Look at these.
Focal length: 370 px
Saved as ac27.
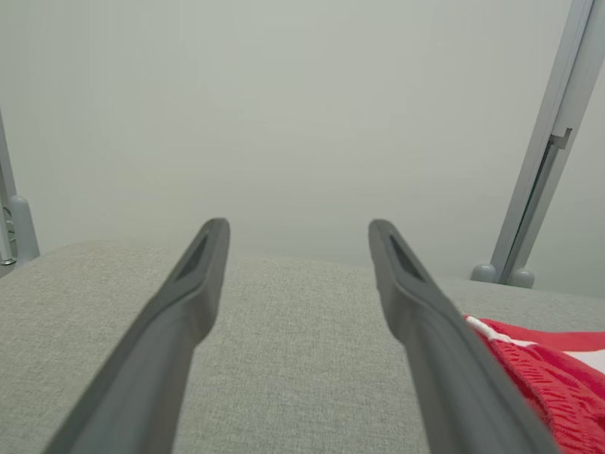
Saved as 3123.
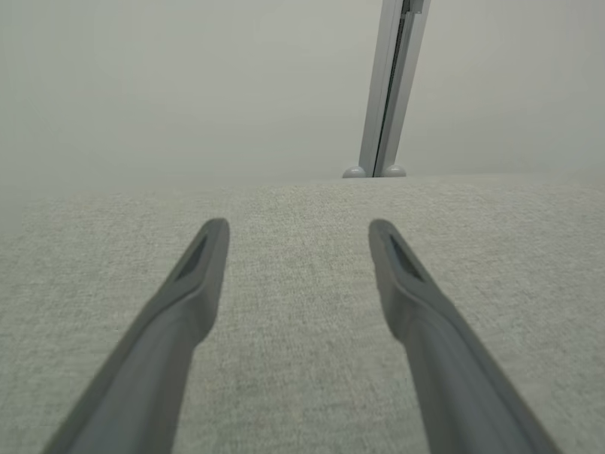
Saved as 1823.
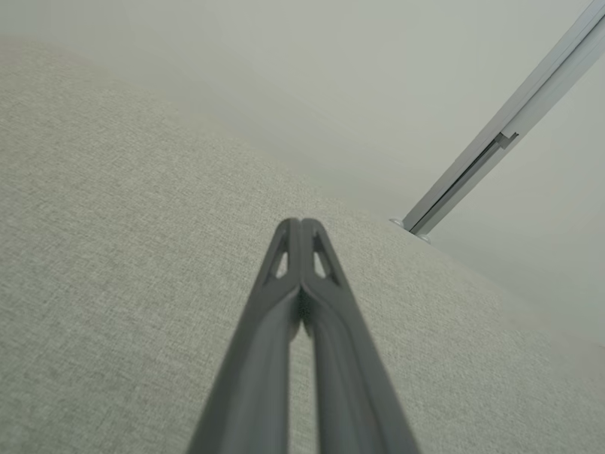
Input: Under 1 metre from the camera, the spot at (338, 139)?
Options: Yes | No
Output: Yes
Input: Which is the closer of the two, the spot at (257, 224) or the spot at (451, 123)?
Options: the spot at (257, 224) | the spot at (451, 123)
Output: the spot at (257, 224)
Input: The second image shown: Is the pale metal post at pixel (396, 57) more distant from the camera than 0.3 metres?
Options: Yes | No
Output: Yes
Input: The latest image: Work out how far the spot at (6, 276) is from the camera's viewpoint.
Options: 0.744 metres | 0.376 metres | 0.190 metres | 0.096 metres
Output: 0.190 metres
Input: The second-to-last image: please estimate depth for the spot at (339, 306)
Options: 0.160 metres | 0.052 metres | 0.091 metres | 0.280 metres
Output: 0.160 metres
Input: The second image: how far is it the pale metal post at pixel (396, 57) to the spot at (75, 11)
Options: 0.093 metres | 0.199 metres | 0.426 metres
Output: 0.426 metres
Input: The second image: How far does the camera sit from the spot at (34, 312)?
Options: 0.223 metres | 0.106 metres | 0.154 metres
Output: 0.154 metres
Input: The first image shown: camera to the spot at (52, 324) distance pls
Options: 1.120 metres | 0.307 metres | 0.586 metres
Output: 0.307 metres
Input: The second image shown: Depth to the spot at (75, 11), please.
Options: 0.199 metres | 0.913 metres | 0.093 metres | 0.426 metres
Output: 0.426 metres
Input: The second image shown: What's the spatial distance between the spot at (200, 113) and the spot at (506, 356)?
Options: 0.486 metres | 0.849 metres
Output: 0.486 metres
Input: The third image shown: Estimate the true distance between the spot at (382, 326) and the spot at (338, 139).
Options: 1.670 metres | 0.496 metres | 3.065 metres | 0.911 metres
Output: 0.496 metres
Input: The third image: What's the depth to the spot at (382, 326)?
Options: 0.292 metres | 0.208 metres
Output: 0.292 metres
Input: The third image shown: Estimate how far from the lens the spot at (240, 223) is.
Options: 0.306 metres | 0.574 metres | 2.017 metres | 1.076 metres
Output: 0.306 metres
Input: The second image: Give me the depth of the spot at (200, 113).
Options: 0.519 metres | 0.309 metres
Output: 0.519 metres
